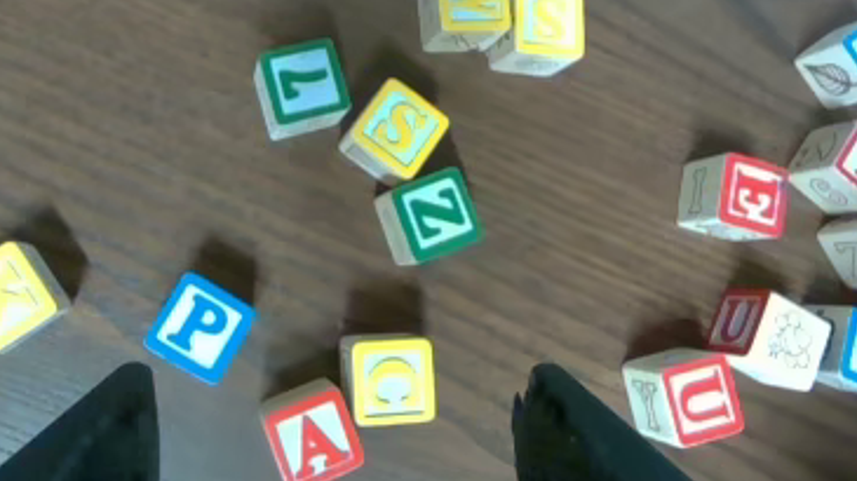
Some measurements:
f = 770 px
Prompt: Suppose an object were set at the exact midpoint of the block at 5,299 and the yellow cube at 402,125. Would it show up right of the block at 5,299 in the image?
Response: yes

Prompt: Pushing it away from the image centre, which direction does the block at 5,299 go: left or right?
Response: left

